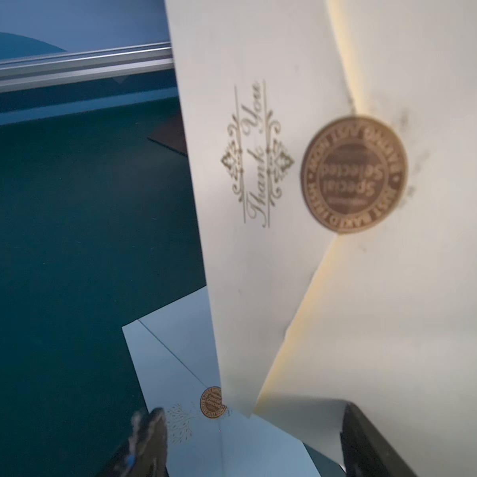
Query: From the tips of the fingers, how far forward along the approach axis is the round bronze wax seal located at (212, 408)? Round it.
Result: 4 in
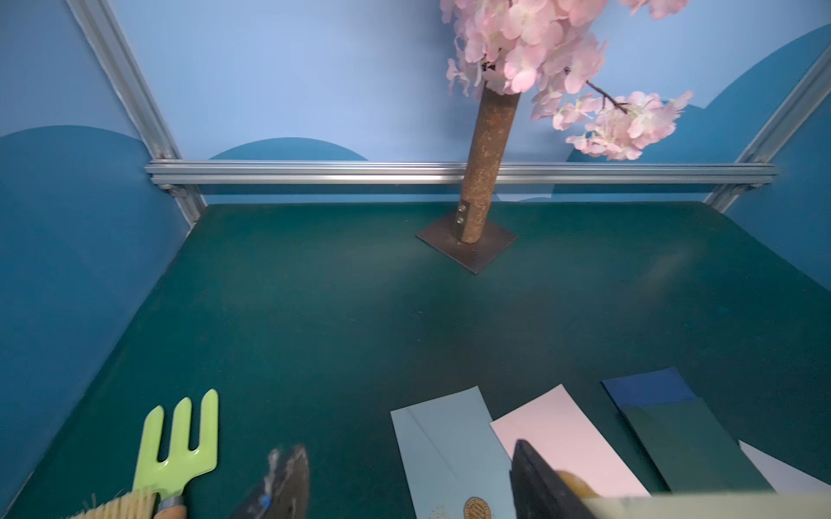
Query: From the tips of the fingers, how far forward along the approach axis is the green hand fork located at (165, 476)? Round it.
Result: 4 in
